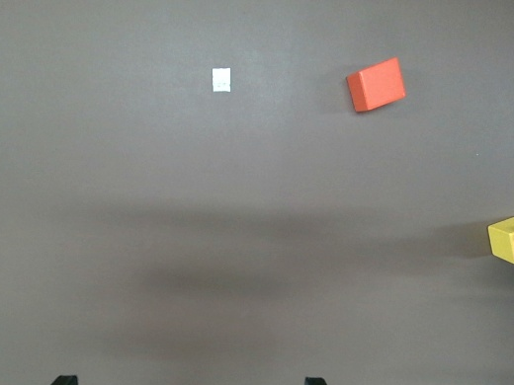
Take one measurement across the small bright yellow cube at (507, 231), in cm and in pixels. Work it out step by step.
Physical span ≈ 6.1 cm
Edges: (500, 257), (511, 217)
Span in the image = √((511 − 500)² + (257 − 217)²) = 41 px
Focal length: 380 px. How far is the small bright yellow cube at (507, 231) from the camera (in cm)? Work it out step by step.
Depth = focal length × physical span / span in the image = 380 × 6.1 / 41 = 56.5 cm
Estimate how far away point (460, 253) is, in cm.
58.3
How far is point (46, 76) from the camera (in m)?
0.521
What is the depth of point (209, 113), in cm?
53.2
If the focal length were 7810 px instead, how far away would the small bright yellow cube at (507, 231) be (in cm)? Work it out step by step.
Depth = focal length × physical span / span in the image = 7810 × 6.1 / 41 = 1162.0 cm
